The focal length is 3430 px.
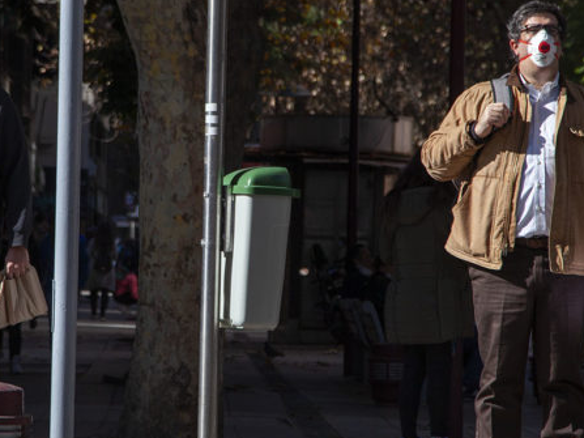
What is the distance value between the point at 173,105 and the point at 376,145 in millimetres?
29319

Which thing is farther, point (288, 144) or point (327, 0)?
point (327, 0)

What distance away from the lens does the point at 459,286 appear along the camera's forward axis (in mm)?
19294

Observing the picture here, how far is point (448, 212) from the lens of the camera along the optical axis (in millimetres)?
19632

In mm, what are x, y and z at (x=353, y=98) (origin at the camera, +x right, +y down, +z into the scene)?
(805, -1576, 45001)

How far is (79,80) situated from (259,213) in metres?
2.36

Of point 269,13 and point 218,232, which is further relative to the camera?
point 269,13

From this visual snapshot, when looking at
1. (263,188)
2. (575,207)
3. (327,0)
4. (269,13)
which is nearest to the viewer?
(575,207)

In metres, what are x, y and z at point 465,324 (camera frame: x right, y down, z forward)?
(0.97, 0.59, 19.28)

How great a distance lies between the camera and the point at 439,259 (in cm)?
1934

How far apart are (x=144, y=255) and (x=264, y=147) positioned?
29218 mm

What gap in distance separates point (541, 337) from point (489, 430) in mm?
438

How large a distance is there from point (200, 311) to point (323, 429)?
13.9 ft

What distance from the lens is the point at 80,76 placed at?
47.3 ft

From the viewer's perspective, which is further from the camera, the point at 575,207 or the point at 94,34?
the point at 94,34

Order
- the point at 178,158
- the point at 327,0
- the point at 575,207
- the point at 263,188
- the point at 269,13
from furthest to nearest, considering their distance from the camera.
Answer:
the point at 327,0
the point at 269,13
the point at 178,158
the point at 263,188
the point at 575,207

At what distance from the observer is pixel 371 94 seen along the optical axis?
74189mm

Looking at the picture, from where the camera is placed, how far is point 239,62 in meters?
23.8

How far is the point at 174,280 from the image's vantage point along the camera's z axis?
19525mm

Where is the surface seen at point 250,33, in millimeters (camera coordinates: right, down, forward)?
(-296, -1317, 24333)

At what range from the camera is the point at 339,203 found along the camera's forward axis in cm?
4883

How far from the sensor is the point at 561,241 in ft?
45.2

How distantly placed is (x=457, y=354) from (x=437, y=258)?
1523mm
